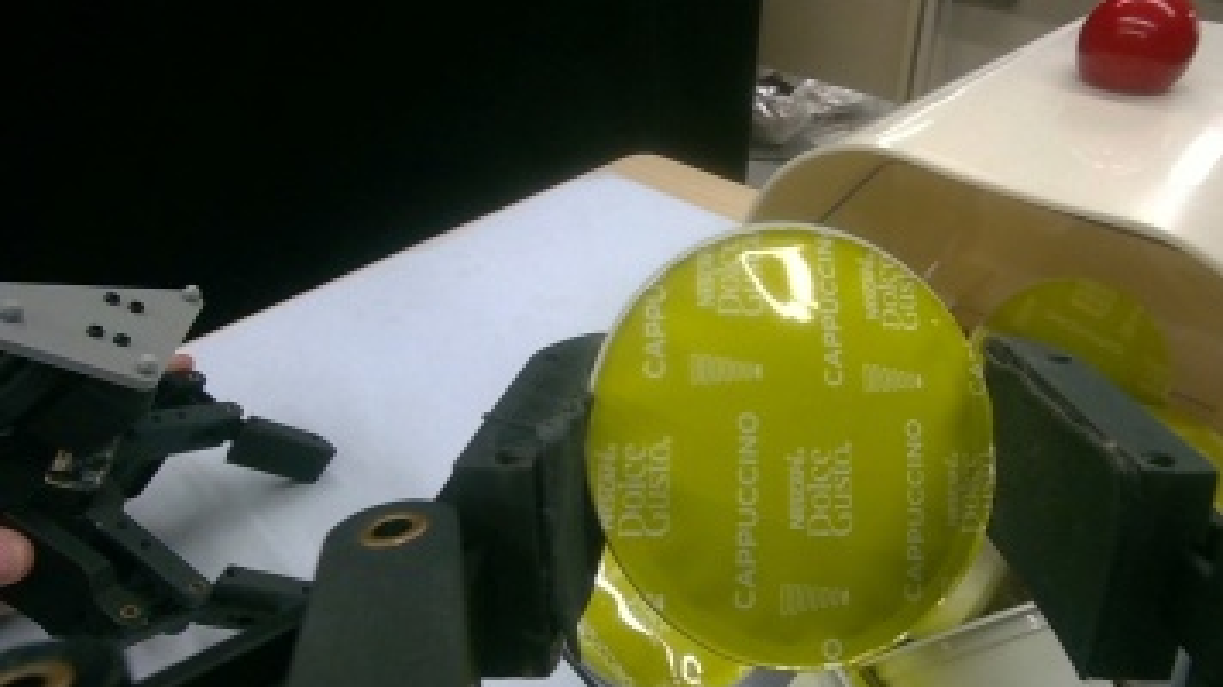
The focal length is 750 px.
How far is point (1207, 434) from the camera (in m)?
0.174
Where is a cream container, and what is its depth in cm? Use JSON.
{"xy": [1101, 183], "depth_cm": 13.9}
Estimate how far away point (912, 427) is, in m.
0.088
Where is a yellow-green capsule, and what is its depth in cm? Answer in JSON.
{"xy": [791, 441], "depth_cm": 8.7}
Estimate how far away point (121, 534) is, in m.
0.254
